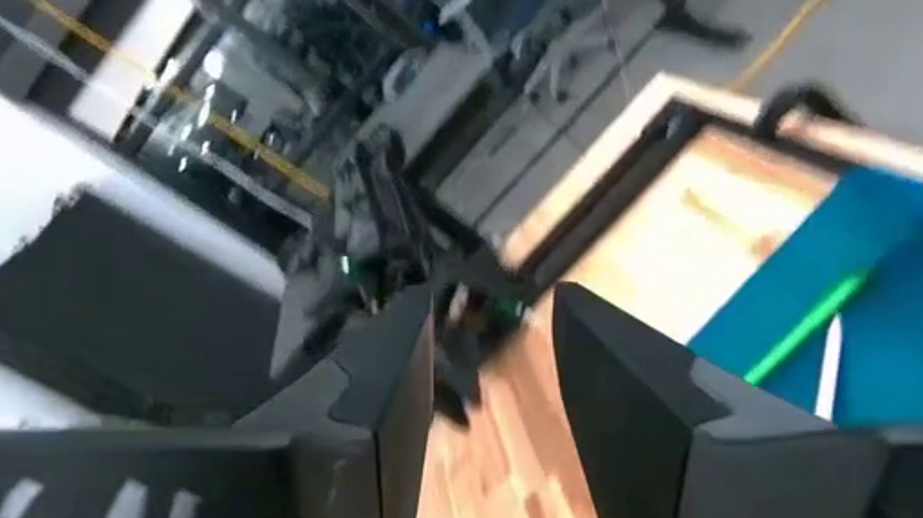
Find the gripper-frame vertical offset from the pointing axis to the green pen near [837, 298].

15.8cm down.

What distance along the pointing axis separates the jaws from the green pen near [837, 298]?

28.3cm.

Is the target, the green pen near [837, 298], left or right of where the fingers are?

Right.

